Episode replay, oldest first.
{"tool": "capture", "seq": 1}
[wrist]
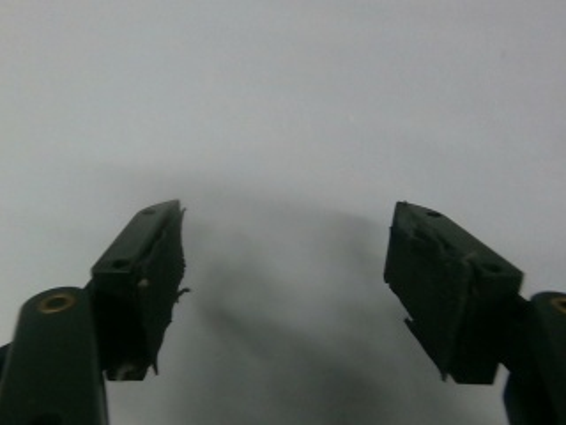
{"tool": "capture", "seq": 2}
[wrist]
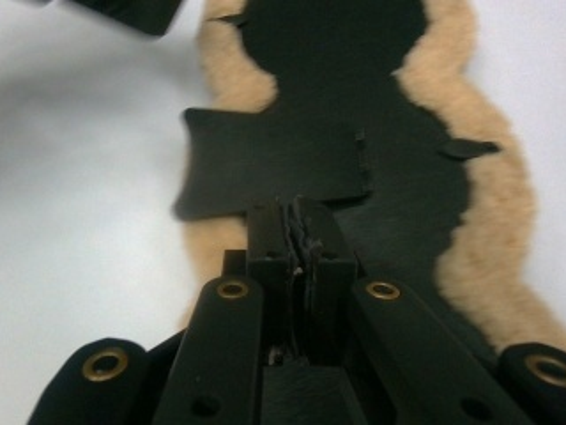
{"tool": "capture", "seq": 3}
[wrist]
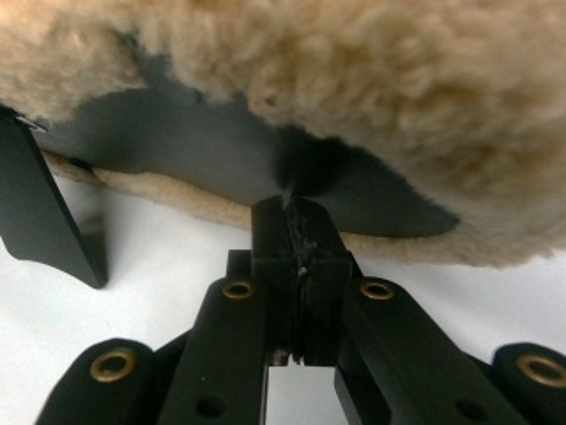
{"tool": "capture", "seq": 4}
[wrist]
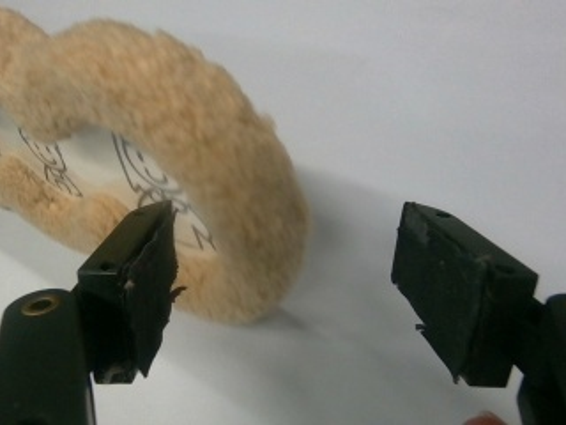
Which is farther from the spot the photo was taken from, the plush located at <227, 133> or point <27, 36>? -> Point <27, 36> is the farther one.
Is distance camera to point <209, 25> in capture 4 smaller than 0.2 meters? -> No
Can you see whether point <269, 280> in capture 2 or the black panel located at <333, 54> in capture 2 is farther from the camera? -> The black panel located at <333, 54> in capture 2, it's more distant.
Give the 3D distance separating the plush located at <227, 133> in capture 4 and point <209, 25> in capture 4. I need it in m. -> Estimated: 0.274 meters.
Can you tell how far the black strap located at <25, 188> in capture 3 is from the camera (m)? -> 0.121 meters from the camera.
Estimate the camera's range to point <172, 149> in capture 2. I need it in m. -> Maybe 0.189 meters.
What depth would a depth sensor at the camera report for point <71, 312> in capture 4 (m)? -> Estimated at 0.062 meters.
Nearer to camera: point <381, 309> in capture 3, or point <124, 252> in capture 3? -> point <381, 309> in capture 3
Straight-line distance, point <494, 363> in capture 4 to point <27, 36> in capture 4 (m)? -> The distance is about 0.161 meters.
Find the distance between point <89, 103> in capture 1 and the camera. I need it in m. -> It's roughly 0.151 meters from the lens.
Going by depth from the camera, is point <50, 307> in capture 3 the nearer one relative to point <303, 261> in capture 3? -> No
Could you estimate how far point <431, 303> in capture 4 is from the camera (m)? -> I'd say 0.088 meters.
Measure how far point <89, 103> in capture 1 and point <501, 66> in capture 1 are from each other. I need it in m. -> roughly 0.180 meters
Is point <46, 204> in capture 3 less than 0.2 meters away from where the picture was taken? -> Yes
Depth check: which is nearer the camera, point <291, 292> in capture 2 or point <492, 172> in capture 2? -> Point <291, 292> in capture 2, I think.
